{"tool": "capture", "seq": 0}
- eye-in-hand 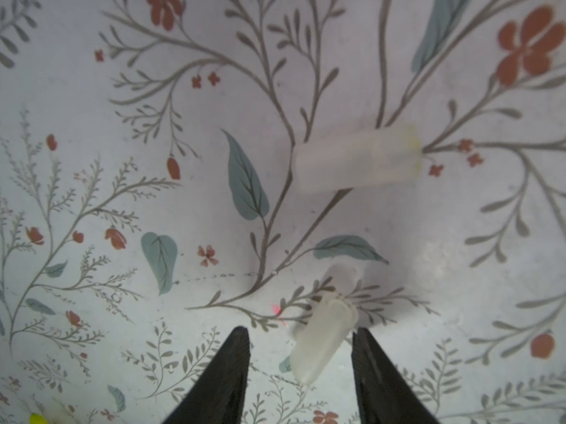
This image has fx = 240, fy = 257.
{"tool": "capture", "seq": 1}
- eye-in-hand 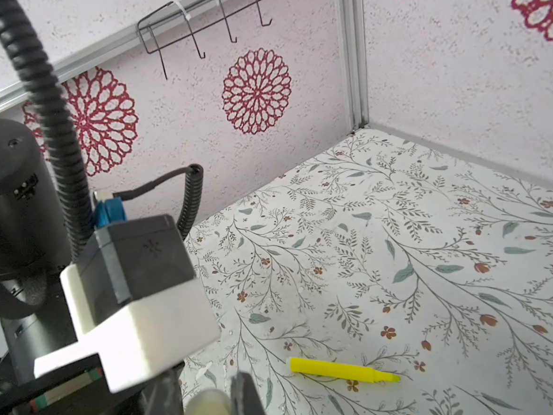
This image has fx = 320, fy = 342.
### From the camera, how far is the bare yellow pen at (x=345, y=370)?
Around 39.9 cm.

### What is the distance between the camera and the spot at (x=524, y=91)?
Around 57.7 cm.

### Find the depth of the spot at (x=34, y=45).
Around 7.0 cm.

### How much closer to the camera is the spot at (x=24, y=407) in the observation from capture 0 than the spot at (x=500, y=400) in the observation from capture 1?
13.6 cm.

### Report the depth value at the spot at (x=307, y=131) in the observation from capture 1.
Around 83.6 cm.

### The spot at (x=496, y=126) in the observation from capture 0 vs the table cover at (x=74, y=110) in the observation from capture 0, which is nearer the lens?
The spot at (x=496, y=126) in the observation from capture 0.

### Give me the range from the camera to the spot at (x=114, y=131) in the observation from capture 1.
Around 59.0 cm.

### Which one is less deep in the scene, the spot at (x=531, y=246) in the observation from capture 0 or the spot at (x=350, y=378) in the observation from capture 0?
The spot at (x=531, y=246) in the observation from capture 0.

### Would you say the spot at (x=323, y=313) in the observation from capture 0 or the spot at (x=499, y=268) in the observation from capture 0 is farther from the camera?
The spot at (x=323, y=313) in the observation from capture 0.

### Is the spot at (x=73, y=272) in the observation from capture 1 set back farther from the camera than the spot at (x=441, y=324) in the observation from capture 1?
No.

